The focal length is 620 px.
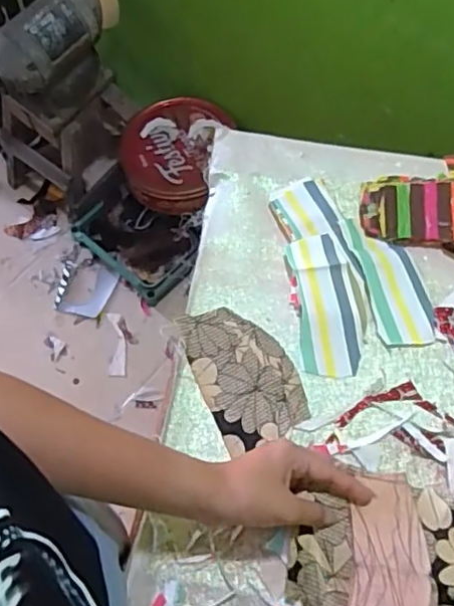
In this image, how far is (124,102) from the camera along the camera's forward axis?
1304mm

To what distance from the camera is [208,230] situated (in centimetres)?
62.5

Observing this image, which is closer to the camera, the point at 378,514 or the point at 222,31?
the point at 378,514

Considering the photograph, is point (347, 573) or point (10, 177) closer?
point (347, 573)

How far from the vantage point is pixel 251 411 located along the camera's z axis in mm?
536

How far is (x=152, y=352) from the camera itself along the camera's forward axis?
135.1 centimetres

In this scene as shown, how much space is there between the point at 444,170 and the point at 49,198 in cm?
108.2

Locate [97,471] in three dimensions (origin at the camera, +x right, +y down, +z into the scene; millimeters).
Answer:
(-84, 109, 404)

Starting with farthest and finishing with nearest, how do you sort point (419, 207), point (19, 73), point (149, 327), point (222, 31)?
1. point (149, 327)
2. point (222, 31)
3. point (19, 73)
4. point (419, 207)

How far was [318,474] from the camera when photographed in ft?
1.557

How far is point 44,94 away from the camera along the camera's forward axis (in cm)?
114.4

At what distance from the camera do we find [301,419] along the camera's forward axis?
1.767 feet

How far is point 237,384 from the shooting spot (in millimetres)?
548

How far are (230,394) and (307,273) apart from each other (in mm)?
131

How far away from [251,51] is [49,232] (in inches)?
24.79

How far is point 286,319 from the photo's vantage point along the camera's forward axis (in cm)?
58.4

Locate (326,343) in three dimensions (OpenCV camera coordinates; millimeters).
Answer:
(88, 35, 563)

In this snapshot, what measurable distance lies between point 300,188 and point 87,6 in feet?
2.393

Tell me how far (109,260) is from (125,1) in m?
0.575

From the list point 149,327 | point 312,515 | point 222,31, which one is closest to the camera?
point 312,515

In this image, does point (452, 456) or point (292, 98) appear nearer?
point (452, 456)

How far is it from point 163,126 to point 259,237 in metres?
0.820

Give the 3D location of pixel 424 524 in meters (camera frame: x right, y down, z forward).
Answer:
(0.150, 0.169, 0.499)
